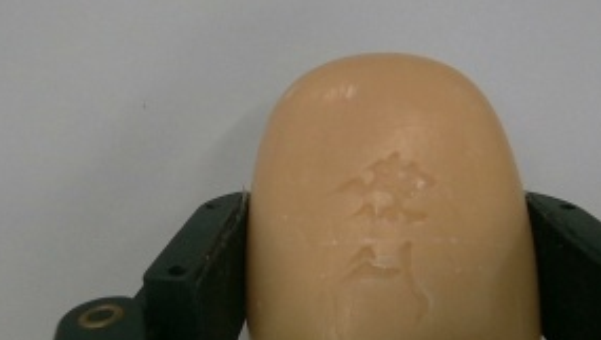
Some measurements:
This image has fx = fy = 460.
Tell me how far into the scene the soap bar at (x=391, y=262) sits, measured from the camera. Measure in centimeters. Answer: ~7.4 cm.
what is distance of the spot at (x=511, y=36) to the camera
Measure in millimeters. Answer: ~149 mm.
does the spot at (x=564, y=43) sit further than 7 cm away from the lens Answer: Yes.
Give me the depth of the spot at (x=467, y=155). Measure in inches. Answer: ~3.2 in.
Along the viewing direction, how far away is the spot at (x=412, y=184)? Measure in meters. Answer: ~0.079 m.
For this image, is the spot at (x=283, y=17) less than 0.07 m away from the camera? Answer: No.
